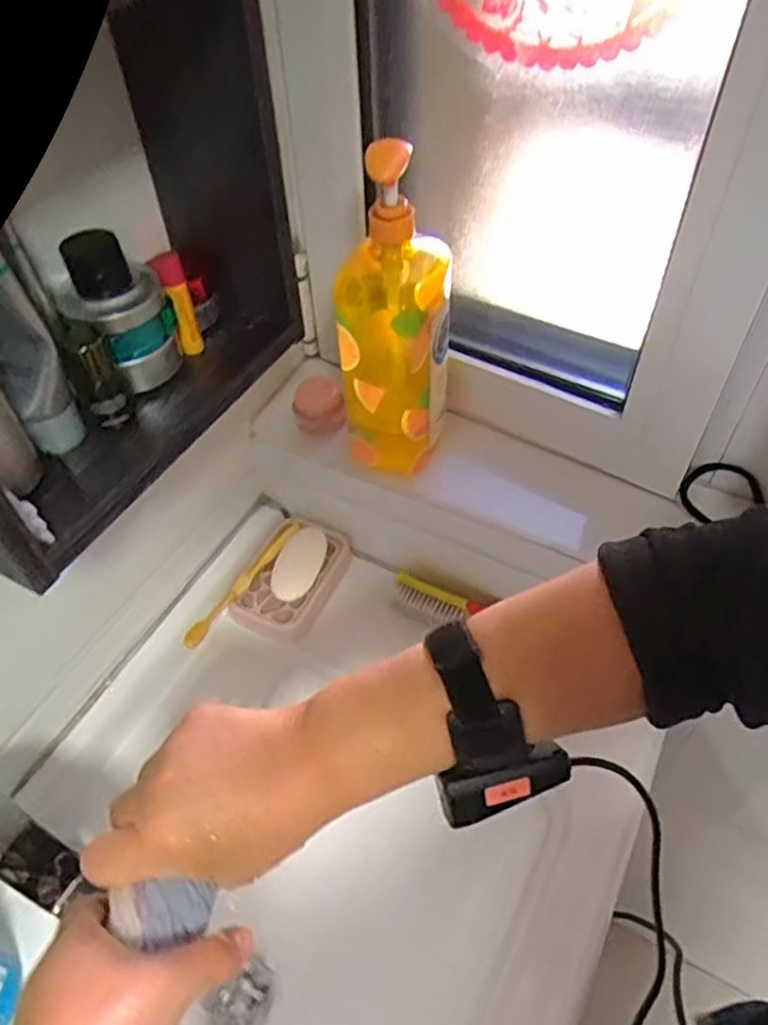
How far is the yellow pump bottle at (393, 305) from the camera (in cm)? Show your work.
Edge pixels: (397, 138), (383, 471)
True size ≈ 28.6 cm
Size in pixels = √((397 - 383)² + (471 - 138)²) = 333 px
Focal length ≈ 700 px
Distance from the camera = focal length · true size / size in pixels = 700 · 28.6 / 333 = 60.1 cm
